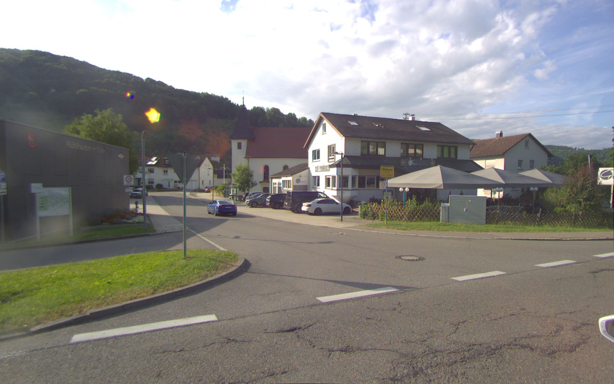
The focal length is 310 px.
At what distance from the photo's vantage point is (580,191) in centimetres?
1754

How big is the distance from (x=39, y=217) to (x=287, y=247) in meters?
16.3

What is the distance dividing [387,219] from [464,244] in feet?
26.5

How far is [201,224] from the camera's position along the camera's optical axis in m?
18.4

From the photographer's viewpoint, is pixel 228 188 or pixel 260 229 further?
pixel 228 188

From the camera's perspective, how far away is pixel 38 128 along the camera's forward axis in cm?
1762

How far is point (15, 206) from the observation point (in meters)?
15.8

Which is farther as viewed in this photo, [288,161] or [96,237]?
[288,161]

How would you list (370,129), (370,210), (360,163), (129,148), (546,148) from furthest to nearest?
(129,148) → (546,148) → (370,129) → (360,163) → (370,210)

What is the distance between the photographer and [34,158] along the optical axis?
17225 mm

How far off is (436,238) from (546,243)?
3451 millimetres

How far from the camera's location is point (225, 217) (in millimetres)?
23398

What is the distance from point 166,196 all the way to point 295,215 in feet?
116

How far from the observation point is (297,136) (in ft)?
216

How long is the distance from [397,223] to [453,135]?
23754 millimetres

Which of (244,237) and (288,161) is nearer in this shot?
(244,237)

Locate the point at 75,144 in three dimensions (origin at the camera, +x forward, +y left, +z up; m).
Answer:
(21.27, 15.76, 3.20)

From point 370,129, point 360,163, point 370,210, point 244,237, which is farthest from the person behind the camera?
point 370,129

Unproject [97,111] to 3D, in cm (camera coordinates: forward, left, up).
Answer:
(5299, 3566, 1332)

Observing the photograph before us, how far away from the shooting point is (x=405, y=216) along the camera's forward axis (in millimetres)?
20052

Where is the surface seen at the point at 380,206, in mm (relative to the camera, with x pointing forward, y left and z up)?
(21425, -4850, -789)

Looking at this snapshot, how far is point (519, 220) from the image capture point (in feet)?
56.2

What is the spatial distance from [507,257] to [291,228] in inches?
396
